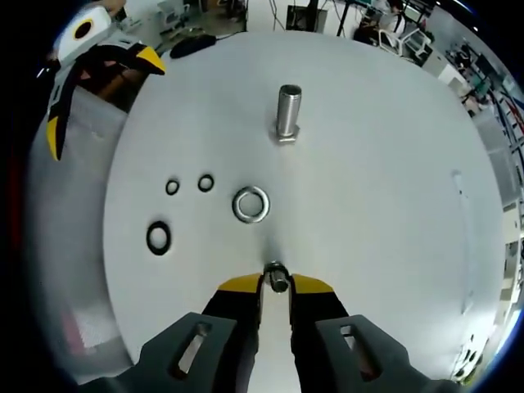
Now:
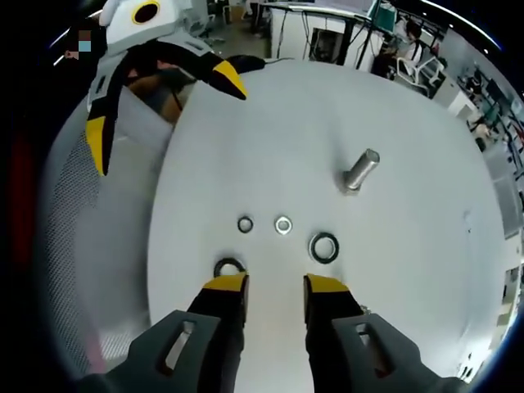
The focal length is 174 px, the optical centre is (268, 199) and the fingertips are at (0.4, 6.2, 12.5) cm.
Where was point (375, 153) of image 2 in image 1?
[293, 86]
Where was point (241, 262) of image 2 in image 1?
[169, 225]
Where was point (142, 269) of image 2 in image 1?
[100, 248]
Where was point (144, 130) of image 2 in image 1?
[100, 120]
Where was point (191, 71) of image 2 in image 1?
[122, 61]
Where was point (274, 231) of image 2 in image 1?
[198, 190]
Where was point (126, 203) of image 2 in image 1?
[87, 187]
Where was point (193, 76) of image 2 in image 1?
[127, 66]
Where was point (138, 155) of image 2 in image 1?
[97, 143]
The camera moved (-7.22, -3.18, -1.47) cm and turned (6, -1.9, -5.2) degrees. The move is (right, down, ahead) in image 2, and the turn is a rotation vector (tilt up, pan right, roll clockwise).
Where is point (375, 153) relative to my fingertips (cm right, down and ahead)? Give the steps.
Same point in image 1: (293, 86)
Lens distortion: too large to triangulate
Estimated depth ≈ 14.5 cm
Right of the camera ≈ 10.7 cm
Down from the camera ≈ -4.6 cm
Offset = (right, down, depth) - fingertips = (10.7, -4.6, 14.5) - (0.4, 6.2, 12.5) = (10.3, -10.8, 2.0) cm
Between the fingers? no
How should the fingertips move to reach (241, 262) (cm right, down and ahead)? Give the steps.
Same point in image 1: (169, 225)
Lens distortion: too large to triangulate
Estimated depth ≈ 17.1 cm
Right of the camera ≈ -2.7 cm
Down from the camera ≈ 6.5 cm
Offset = (right, down, depth) - fingertips = (-2.7, 6.5, 17.1) - (0.4, 6.2, 12.5) = (-3.1, 0.3, 4.6) cm
Between the fingers? no
